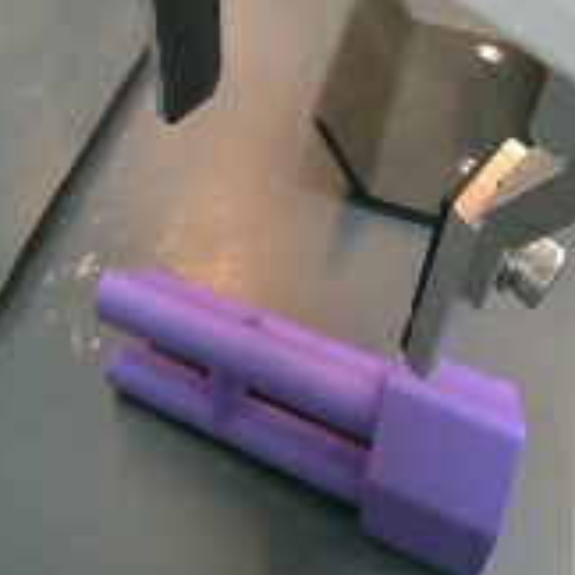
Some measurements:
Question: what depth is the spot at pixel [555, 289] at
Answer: ~25.5 cm

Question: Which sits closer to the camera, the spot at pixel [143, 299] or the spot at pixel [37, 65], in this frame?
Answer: the spot at pixel [143, 299]

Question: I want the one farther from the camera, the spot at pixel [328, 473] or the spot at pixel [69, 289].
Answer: the spot at pixel [69, 289]

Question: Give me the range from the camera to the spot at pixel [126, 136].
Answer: ~30.9 cm

